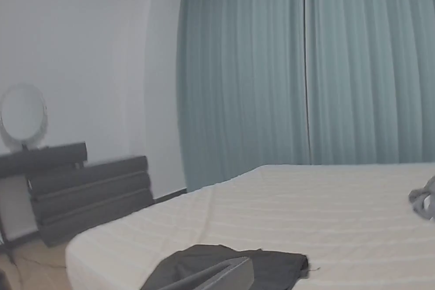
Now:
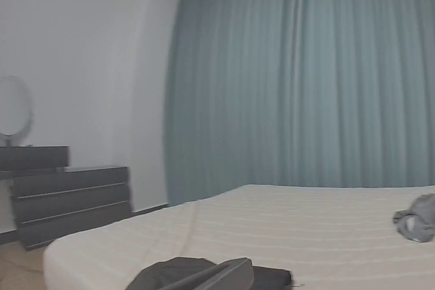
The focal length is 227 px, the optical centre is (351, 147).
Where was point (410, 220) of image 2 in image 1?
[426, 199]
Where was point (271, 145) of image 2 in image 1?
[286, 124]
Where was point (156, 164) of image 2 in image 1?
[174, 151]
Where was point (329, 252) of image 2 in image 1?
[345, 233]
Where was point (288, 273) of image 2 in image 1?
[304, 257]
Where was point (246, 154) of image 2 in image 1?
[261, 135]
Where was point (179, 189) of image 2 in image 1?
[197, 173]
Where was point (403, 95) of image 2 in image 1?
[418, 68]
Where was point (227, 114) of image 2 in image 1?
[240, 96]
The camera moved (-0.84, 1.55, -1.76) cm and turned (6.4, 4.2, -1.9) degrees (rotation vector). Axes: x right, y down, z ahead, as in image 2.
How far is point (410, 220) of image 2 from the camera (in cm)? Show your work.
In image 1: (426, 199)
Lens distortion: small
Corrected for the turn = (426, 199) rotated by (-6.4, -4.2, 1.9) degrees = (408, 227)
Parallax in y = 227 − 220 = 7 px, too small to triangulate
Depth ≈ 74.9 cm
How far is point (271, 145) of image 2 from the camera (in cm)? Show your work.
In image 1: (286, 124)
Lens distortion: small
Corrected for the turn = (286, 124) rotated by (-6.4, -4.2, 1.9) degrees = (268, 147)
Parallax in x = 268 − 271 = -3 px, too small to triangulate
Depth ≈ 200.3 cm
